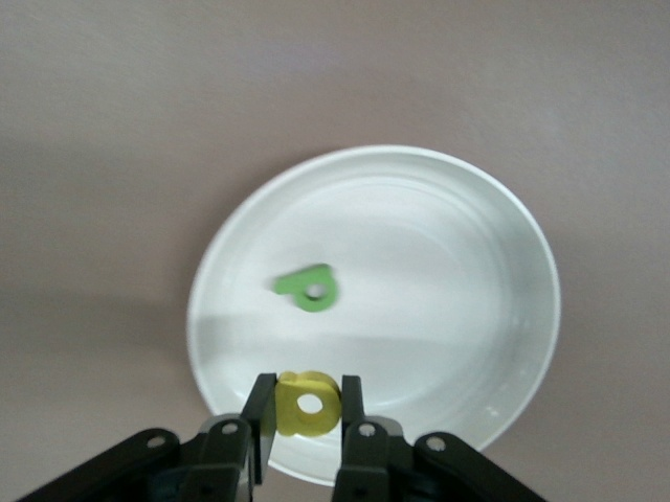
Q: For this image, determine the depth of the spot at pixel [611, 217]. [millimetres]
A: roughly 236 millimeters
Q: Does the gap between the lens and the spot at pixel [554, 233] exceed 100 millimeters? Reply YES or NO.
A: YES
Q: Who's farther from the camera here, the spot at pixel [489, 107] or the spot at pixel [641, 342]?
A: the spot at pixel [641, 342]
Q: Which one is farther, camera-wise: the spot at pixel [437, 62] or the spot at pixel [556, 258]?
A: the spot at pixel [556, 258]
